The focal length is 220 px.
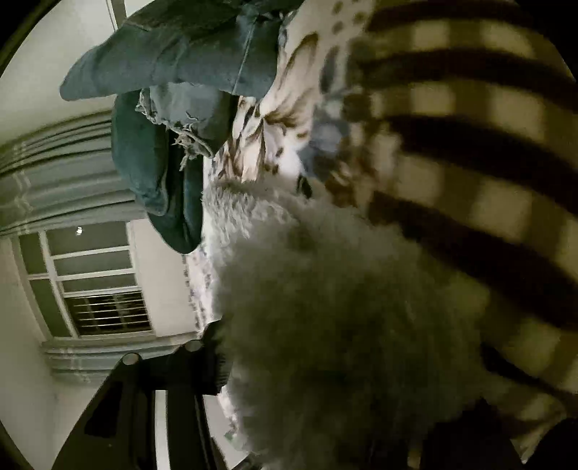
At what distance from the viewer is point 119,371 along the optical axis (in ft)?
0.173

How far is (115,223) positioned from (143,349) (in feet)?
4.285

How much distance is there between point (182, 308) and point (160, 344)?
0.503 m

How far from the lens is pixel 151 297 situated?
5.772 ft

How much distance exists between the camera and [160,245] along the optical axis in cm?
163.5

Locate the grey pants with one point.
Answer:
[198, 57]

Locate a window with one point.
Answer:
(96,282)

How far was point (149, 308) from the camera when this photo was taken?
178.7 cm

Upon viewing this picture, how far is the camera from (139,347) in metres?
1.723

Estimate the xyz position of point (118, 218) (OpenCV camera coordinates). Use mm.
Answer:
(-1316, -177, 1335)

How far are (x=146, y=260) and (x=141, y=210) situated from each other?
469mm

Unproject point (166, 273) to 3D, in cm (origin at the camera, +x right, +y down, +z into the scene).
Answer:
(-109.2, 28.7, 174.6)

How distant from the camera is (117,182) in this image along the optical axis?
1243 millimetres

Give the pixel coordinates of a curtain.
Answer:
(55, 170)

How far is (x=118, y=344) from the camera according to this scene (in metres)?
1.645

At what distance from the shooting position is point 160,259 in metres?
1.680
